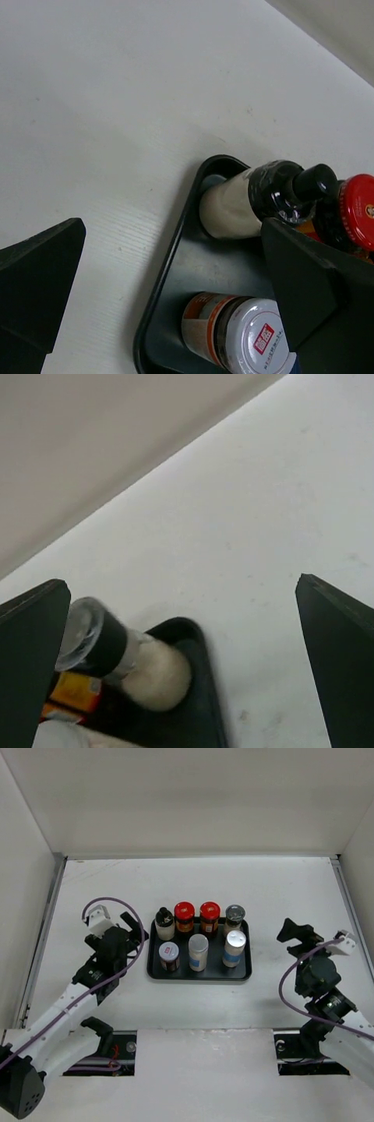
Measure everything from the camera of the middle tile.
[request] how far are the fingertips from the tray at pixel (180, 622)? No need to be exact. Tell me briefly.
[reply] Close to 11 inches.
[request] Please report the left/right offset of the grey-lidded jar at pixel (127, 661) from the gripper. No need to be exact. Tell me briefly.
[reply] Around 2 inches to the left.
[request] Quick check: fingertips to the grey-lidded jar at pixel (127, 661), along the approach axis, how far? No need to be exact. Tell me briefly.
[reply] 2 inches ahead.
